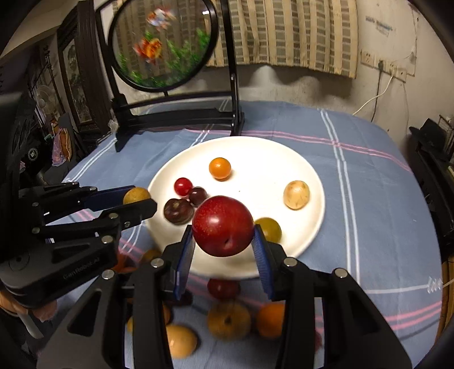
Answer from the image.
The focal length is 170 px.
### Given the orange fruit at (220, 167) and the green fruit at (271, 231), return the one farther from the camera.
the orange fruit

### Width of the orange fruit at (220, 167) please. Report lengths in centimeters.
about 3.5 centimeters

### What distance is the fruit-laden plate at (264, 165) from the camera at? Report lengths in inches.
about 11.5 inches

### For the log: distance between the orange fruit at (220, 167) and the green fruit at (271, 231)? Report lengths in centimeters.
about 13.5 centimeters

